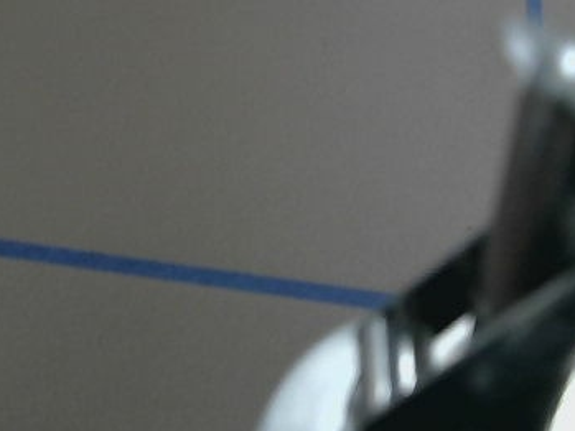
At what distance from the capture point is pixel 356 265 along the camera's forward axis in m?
0.32

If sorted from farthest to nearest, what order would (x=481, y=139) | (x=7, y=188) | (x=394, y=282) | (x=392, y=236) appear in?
1. (x=481, y=139)
2. (x=7, y=188)
3. (x=392, y=236)
4. (x=394, y=282)

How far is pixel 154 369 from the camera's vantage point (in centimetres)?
28.3

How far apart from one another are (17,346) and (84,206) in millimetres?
81

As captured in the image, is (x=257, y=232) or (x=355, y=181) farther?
(x=355, y=181)

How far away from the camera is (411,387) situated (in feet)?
0.52

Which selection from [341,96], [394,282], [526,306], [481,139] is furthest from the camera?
[341,96]

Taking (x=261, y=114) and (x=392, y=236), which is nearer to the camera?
(x=392, y=236)

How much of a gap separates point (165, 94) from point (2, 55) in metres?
0.10

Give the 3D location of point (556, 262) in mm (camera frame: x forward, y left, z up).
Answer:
(143, -51, -9)

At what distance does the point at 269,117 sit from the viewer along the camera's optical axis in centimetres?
40.3

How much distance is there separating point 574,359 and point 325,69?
31.4 cm

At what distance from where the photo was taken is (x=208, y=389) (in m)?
0.28

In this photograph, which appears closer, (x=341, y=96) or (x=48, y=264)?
(x=48, y=264)

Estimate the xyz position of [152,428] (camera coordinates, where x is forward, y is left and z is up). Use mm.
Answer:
(265, 47, -75)

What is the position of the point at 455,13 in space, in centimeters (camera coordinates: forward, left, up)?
(48.8, -10.7, 12.8)

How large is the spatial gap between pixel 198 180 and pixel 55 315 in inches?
3.81

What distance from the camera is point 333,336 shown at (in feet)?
0.96

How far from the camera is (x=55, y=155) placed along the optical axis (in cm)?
37.8

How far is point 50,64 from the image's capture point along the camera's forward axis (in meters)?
0.44

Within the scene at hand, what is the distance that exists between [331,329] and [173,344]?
61mm

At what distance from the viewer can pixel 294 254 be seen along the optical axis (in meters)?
0.33

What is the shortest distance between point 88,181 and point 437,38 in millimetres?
229
